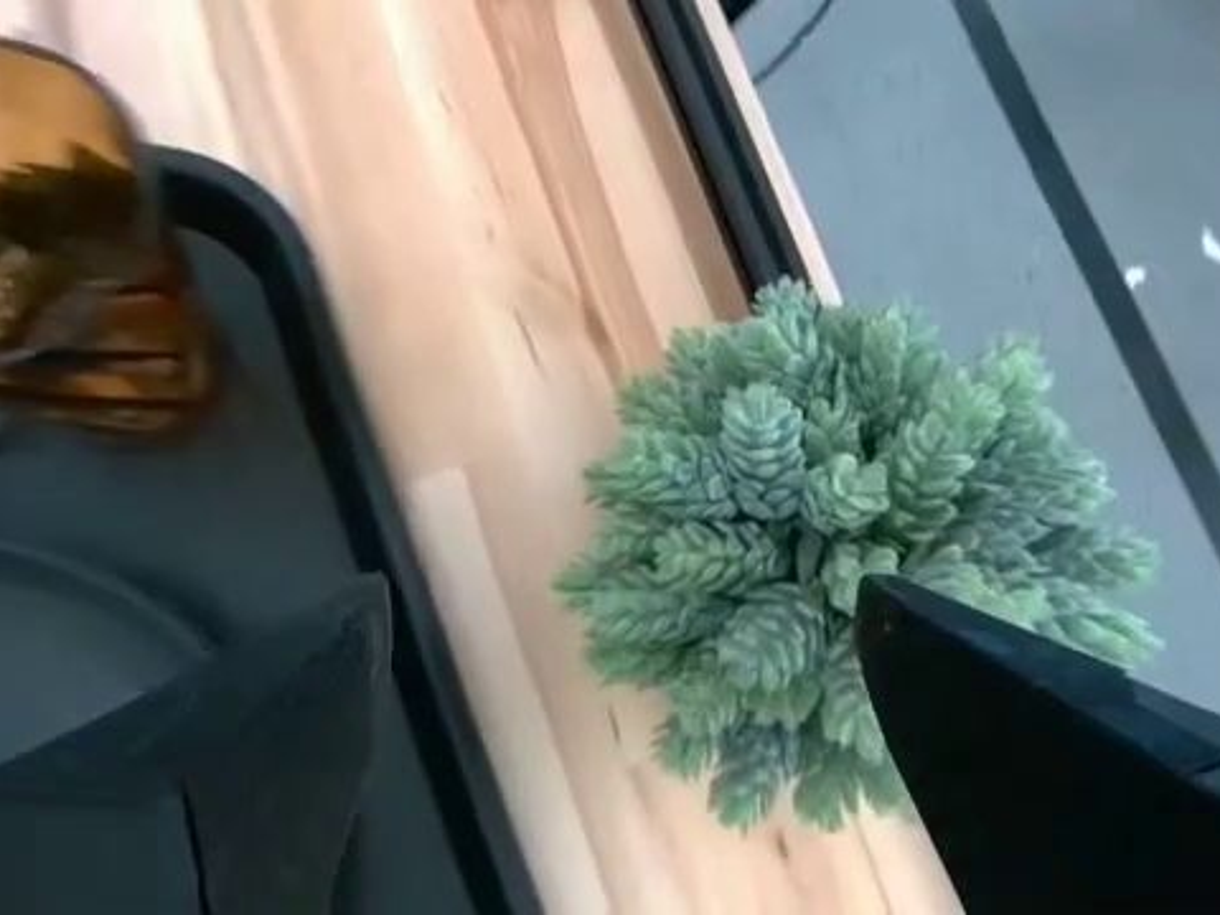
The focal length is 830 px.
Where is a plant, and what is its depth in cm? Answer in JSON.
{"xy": [827, 458], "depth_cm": 19.4}
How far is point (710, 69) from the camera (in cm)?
35.1
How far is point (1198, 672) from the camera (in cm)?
129.6
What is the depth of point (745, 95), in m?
0.35
